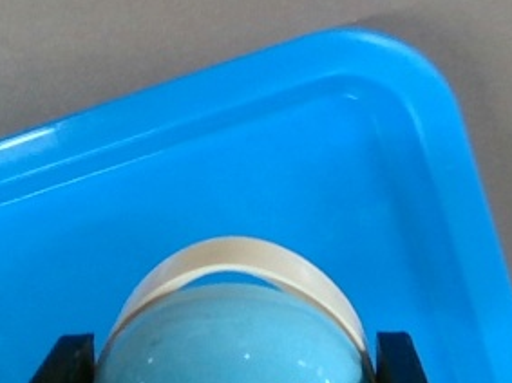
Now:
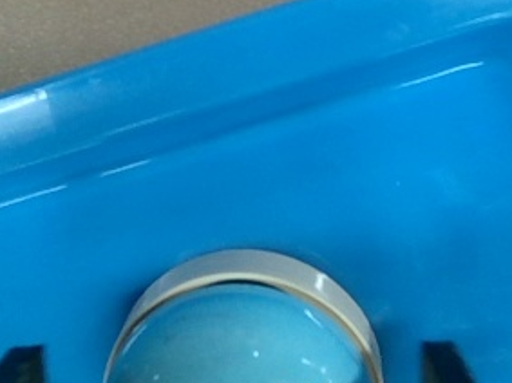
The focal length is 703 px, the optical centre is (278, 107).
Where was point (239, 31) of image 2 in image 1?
[173, 88]
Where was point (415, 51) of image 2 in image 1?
[281, 95]
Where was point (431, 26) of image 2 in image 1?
[286, 81]
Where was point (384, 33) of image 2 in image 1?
[259, 86]
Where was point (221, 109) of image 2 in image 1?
[165, 133]
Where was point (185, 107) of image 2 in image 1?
[143, 133]
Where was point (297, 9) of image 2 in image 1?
[207, 74]
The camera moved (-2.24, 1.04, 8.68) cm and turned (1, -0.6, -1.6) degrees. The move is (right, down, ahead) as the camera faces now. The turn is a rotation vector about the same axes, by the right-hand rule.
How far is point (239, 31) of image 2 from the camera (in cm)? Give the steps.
Same point in image 1: (173, 88)
Lens distortion: small
Without the rotation = (173, 88) rotated by (-1, 0.6, 1.6) degrees = (181, 97)
Shift in y = 97 - 31 = 66 px
Pixels from centre = 97 - 107 = -10 px
Depth = (focal length · move down - pixels from centre · move ahead) / shift = (703 · 1.04 - (-10) · 8.68) / 66 = (731.12 - (-86.8)) / 66 = 817.92 / 66 = 12.4 cm
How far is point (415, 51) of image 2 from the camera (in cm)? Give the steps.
Same point in image 1: (281, 95)
Lens distortion: small
Without the rotation = (281, 95) rotated by (-1, 0.6, 1.6) degrees = (289, 107)
Shift in x = 289 - 415 = -126 px
Pixels from centre = 289 - 278 = 11 px
Depth = (focal length · move right - pixels from centre · move ahead) / shift = (703 · (-2.24) - 11 · 8.68) / (-126) = (-1574.72 - 95.48) / (-126) = -1670.2 / (-126) = 13.3 cm
